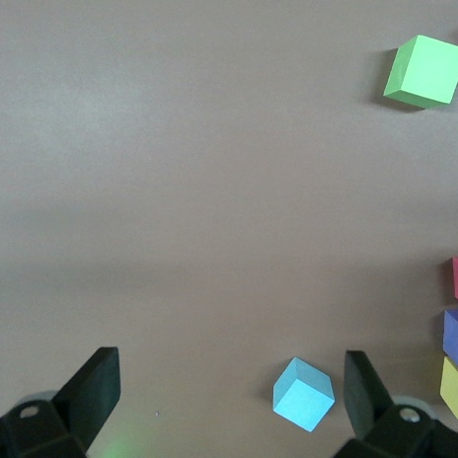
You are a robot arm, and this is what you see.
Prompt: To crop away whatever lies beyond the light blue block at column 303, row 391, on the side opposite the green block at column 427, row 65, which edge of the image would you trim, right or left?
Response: left

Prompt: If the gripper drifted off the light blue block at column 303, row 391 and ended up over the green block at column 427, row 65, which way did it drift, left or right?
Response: right

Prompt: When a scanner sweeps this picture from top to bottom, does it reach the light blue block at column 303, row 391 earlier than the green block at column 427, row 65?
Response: no

